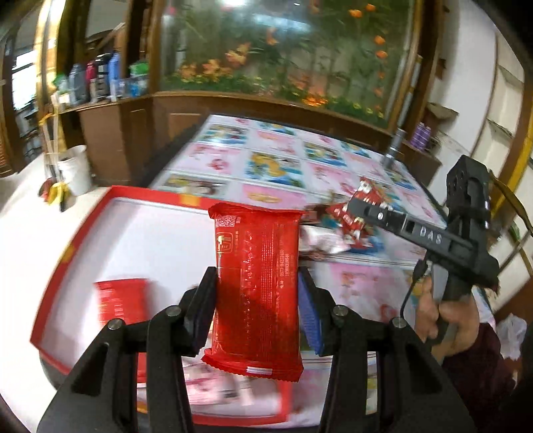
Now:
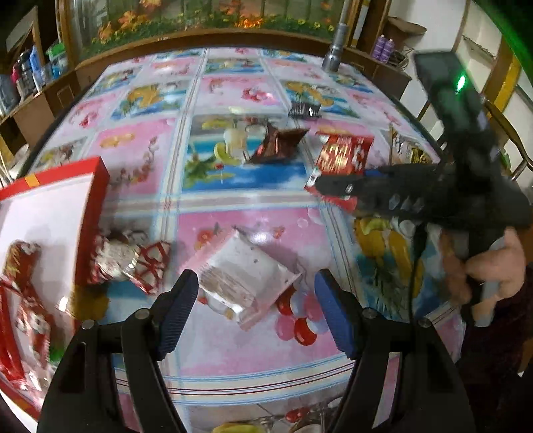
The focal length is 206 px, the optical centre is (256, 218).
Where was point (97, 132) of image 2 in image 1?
[238, 182]
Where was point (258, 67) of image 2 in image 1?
[341, 160]
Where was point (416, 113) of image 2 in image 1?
[441, 201]
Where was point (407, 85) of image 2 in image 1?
[436, 170]
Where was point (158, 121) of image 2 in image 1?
[292, 193]
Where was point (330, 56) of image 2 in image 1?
[388, 155]
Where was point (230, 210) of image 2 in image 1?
[354, 263]
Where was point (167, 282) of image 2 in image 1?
hidden
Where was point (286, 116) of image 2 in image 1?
hidden
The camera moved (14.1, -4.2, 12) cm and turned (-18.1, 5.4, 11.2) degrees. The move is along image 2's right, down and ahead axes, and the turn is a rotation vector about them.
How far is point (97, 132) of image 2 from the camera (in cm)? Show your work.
Same point in image 1: (238, 182)
Lens distortion: too large to triangulate
Depth ≈ 21.5 cm
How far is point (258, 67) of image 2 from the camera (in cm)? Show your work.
Same point in image 1: (341, 160)
Lens distortion: too large to triangulate
Depth ≈ 36.1 cm
